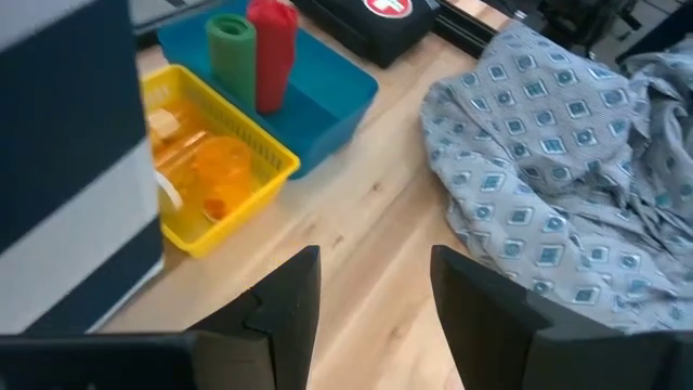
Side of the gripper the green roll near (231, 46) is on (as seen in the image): left
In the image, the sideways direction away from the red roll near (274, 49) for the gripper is right.
